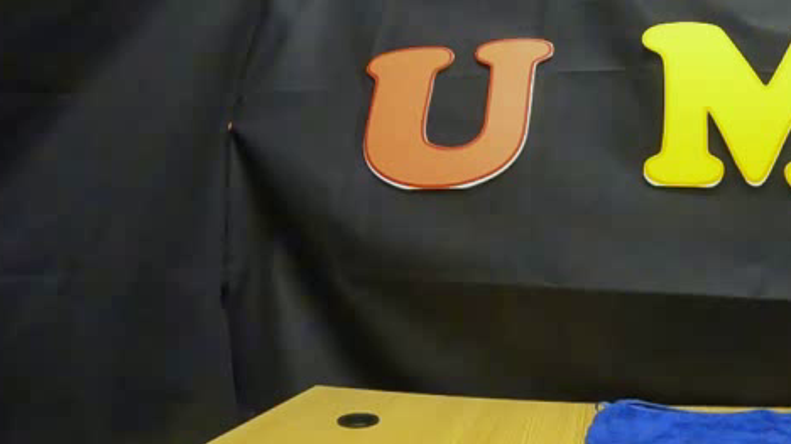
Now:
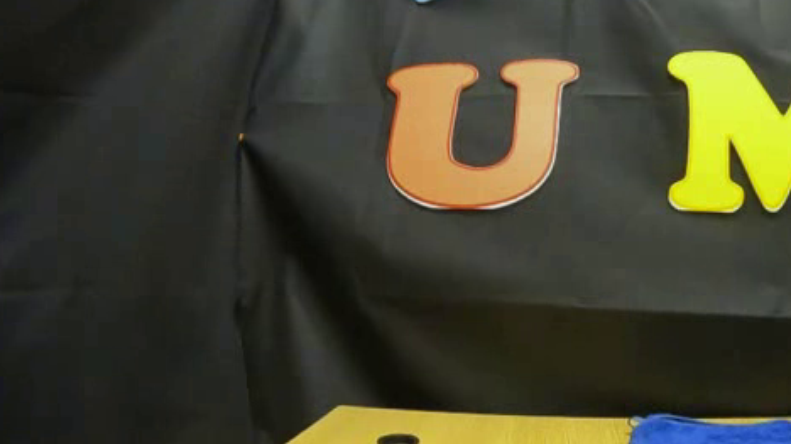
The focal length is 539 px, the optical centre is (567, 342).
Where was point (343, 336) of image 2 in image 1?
[326, 318]
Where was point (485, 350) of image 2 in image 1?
[457, 331]
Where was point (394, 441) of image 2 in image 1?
[354, 420]
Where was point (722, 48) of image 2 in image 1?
[700, 18]
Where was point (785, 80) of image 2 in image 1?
[767, 49]
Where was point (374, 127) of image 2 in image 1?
[353, 112]
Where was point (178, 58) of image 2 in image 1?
[166, 54]
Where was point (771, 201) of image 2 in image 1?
[754, 175]
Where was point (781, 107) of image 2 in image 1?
[764, 76]
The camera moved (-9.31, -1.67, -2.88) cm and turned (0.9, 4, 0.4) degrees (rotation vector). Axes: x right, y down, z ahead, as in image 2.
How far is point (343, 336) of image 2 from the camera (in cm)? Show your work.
Match in image 1: (326, 318)
Lens distortion: too large to triangulate
Depth by eye ≈ 82.3 cm
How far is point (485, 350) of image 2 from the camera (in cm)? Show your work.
Match in image 1: (457, 331)
Lens distortion: small
Without the rotation = (457, 331) rotated by (-0.9, -4, -0.4) degrees = (417, 340)
Parallax in x = 417 − 485 = -68 px
Pixels from centre = 417 − 567 = -150 px
Depth = (focal length × move right − pixels from centre × move ahead) ÷ parallax = (539 × (-9.31) − (-150) × (-2.88)) ÷ (-68) = (-5018.09 − 432) ÷ (-68) = -5450.09 ÷ (-68) = 80.1 cm
